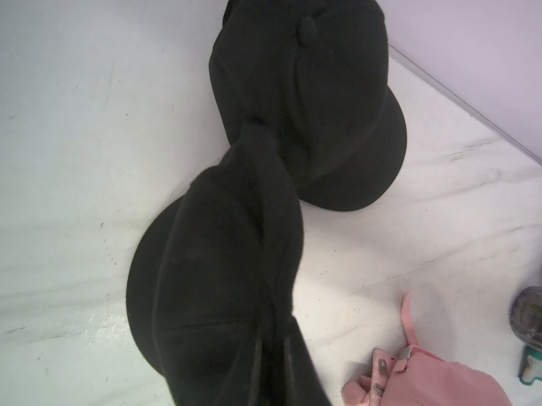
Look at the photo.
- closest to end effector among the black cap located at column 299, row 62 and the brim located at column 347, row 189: The black cap.
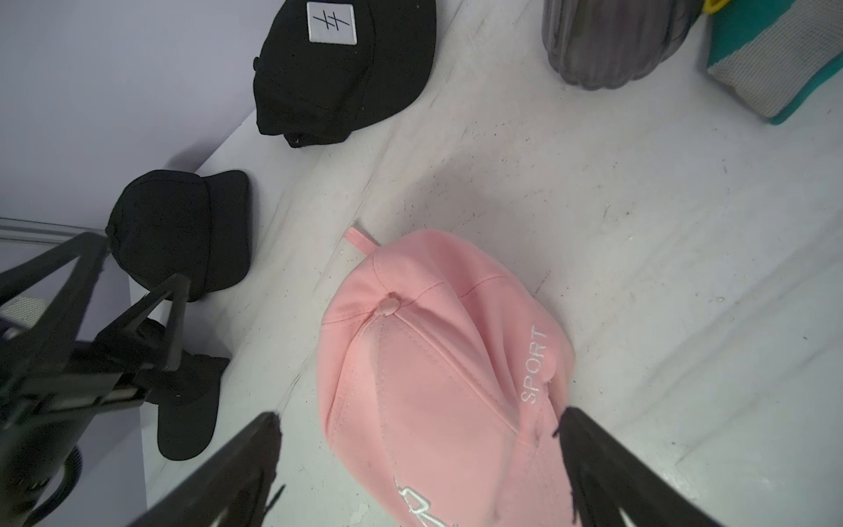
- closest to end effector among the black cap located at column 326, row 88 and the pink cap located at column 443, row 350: The pink cap.
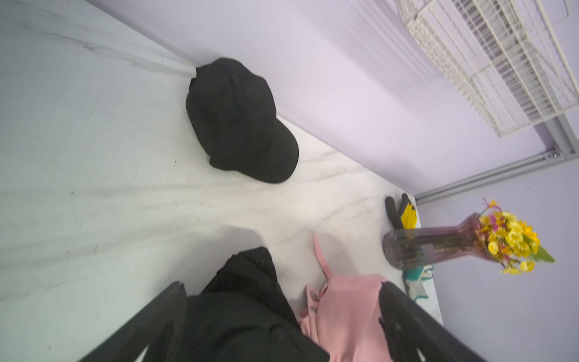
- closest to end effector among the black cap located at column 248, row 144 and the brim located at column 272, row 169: The black cap.
